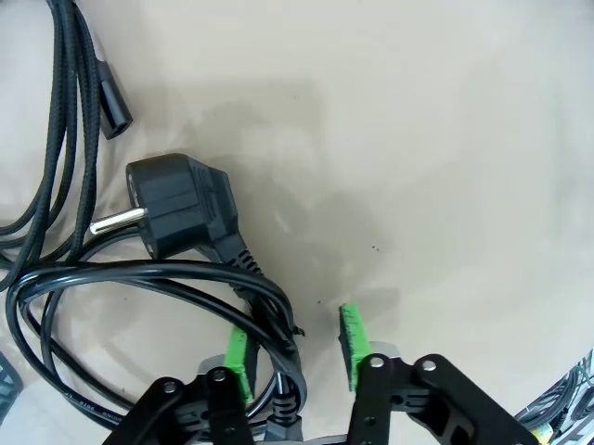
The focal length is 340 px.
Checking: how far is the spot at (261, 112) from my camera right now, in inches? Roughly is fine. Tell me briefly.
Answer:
Looks like 5 in.
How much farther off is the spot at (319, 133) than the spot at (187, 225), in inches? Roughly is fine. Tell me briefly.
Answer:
Close to 1 in.
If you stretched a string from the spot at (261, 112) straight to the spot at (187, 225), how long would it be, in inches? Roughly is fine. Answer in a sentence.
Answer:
My estimate is 2 in.
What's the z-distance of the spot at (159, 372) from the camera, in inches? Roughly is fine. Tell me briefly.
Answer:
Depth: 6 in.
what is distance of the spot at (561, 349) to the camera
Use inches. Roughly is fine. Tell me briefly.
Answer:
7 in from the camera.
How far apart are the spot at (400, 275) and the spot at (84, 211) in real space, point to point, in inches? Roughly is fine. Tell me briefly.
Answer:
Roughly 6 in in a straight line.
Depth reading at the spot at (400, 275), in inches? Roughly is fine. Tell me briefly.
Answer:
About 6 in.
